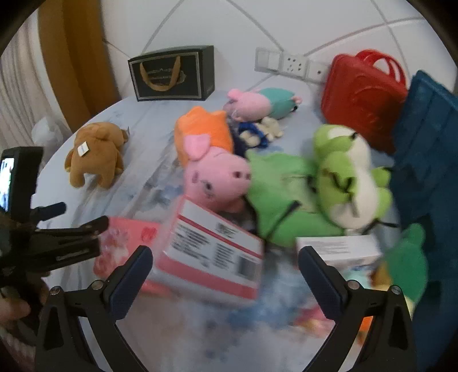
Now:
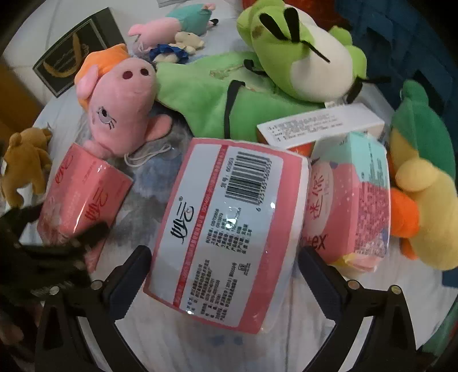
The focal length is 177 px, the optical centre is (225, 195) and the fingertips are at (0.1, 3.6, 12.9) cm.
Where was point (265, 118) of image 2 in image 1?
[303, 233]
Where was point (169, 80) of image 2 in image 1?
[255, 180]
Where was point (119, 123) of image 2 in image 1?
[215, 199]
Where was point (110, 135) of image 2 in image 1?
[204, 201]
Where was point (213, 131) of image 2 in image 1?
[269, 231]
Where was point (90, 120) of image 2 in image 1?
[189, 176]
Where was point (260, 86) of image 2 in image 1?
[310, 200]
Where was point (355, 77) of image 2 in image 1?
[374, 218]
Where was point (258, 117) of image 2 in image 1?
[298, 231]
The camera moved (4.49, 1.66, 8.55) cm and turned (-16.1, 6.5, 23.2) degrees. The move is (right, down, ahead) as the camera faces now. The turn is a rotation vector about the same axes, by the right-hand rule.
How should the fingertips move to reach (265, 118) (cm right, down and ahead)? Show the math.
In image 1: (303, 233)
Lens distortion: too large to triangulate
Depth ≈ 14.4 cm
Right of the camera ≈ 3.6 cm
Down from the camera ≈ -6.8 cm
Offset = (right, down, depth) - fingertips = (3.6, -6.8, 14.4) - (0.1, 3.6, 12.9) = (3.5, -10.4, 1.5) cm
Is that point where the fingertips would close? no
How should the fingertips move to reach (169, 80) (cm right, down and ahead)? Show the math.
In image 1: (255, 180)
Lens distortion: too large to triangulate
Depth ≈ 13.2 cm
Right of the camera ≈ -5.2 cm
Down from the camera ≈ -10.6 cm
Offset = (right, down, depth) - fingertips = (-5.2, -10.6, 13.2) - (0.1, 3.6, 12.9) = (-5.3, -14.2, 0.3) cm
Is that point where the fingertips would close? no
